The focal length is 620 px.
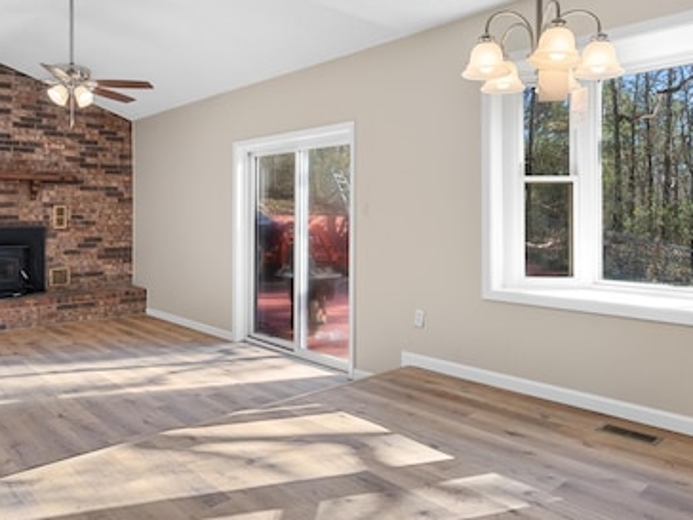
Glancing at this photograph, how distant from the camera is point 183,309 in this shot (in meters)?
7.32

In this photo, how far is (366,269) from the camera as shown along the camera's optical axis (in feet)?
15.7

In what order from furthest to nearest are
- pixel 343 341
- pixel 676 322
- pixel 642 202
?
pixel 343 341
pixel 642 202
pixel 676 322

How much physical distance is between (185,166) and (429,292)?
3976mm

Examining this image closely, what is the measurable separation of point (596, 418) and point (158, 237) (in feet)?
19.3

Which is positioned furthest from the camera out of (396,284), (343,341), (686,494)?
(343,341)

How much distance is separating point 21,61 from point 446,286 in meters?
5.74

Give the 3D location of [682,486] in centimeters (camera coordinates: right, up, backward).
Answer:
(136, -91, -251)

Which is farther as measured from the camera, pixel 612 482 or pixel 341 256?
pixel 341 256

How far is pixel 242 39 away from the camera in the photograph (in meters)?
5.12

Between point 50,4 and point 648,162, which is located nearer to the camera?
point 648,162

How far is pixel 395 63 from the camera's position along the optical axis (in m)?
4.43

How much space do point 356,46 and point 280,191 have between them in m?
1.81

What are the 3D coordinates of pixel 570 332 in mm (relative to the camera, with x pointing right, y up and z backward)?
(1268, -404, -3481)

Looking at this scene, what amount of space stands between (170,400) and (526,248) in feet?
8.74

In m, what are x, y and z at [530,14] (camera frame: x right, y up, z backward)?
(1.09, 1.46, -3.56)

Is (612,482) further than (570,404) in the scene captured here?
No

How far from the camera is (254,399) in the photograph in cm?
452

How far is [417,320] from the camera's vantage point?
14.4 feet

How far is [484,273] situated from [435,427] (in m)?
1.11

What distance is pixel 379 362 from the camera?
4.73 metres

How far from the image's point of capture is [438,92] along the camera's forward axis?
4109mm

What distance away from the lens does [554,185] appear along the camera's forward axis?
12.7ft
